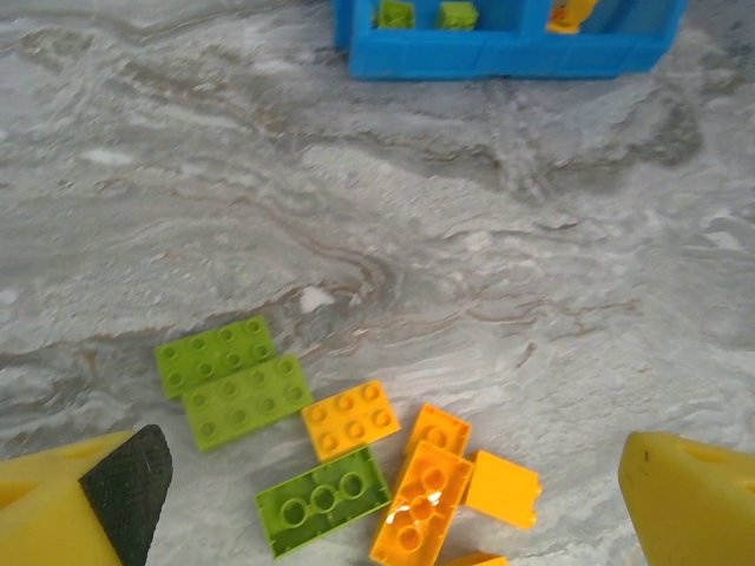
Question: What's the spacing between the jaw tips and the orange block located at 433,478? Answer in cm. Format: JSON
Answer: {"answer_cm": 17.3}

